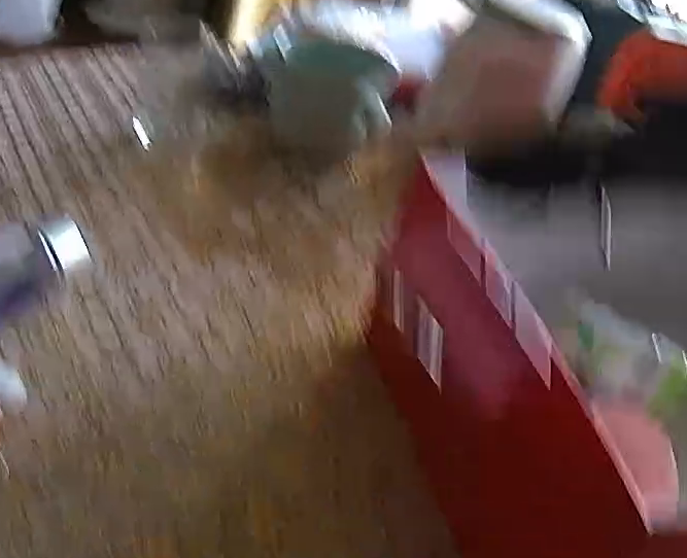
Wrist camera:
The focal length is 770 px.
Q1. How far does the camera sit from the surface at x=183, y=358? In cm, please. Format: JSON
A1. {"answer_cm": 38}

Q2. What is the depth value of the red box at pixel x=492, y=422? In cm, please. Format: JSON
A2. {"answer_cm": 30}

